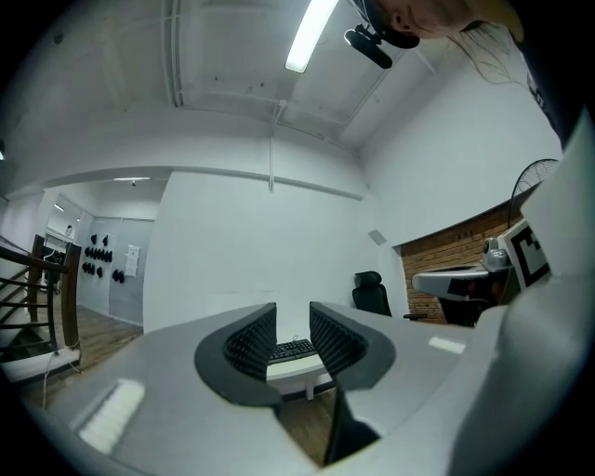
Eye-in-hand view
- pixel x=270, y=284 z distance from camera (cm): 108.1
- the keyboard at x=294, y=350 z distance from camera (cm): 55.2
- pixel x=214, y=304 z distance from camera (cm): 88.9
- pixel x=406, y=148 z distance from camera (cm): 132.9
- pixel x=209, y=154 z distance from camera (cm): 118.1
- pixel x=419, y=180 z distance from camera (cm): 121.4
